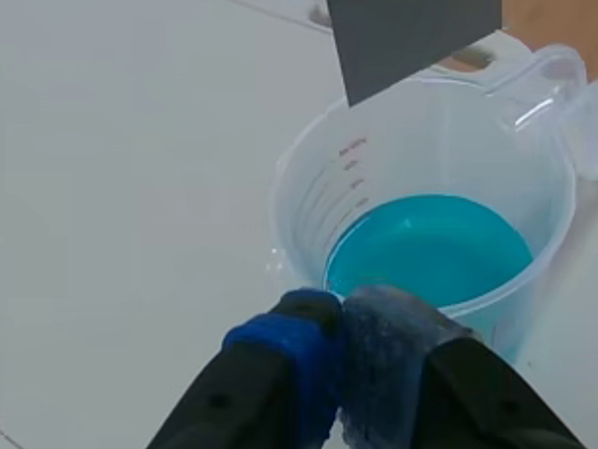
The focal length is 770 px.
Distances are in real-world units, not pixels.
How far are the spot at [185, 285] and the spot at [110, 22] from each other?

The distance separating the spot at [185, 285] and the spot at [110, 22] is roughly 192 millimeters.

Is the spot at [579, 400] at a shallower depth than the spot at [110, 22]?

Yes.

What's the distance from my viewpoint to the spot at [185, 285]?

Judging by eye, the spot at [185, 285] is 339 millimeters from the camera.

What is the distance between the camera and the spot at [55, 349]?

The camera sees the spot at [55, 349] at a depth of 331 millimeters.

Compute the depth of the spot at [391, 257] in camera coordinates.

The estimated depth of the spot at [391, 257] from the camera is 311 millimeters.

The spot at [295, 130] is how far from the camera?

In this image, the depth of the spot at [295, 130] is roughly 380 millimeters.

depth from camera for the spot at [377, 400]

The distance from the camera to the spot at [377, 400] comes out to 117 millimeters.

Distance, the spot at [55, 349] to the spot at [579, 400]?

The direct distance between the spot at [55, 349] and the spot at [579, 400] works out to 215 millimeters.

